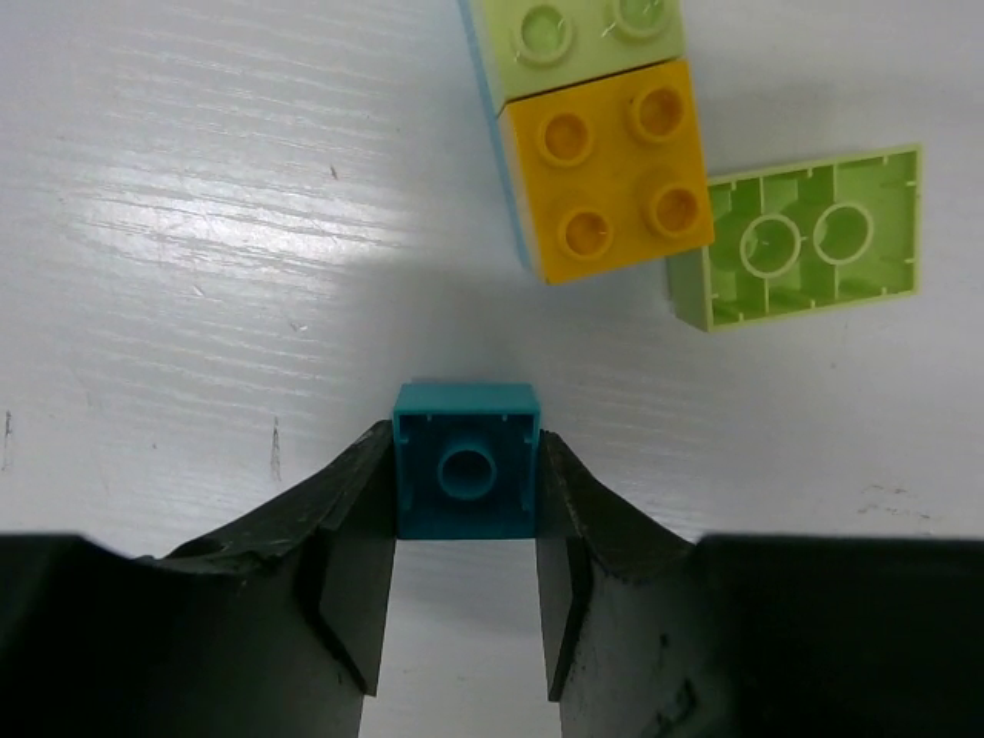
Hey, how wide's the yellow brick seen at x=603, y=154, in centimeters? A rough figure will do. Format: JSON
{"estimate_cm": 3}

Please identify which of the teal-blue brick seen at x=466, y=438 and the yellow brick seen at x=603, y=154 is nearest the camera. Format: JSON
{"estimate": "yellow brick"}

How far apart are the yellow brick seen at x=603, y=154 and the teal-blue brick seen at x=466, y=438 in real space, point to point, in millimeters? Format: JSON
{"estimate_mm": 65}

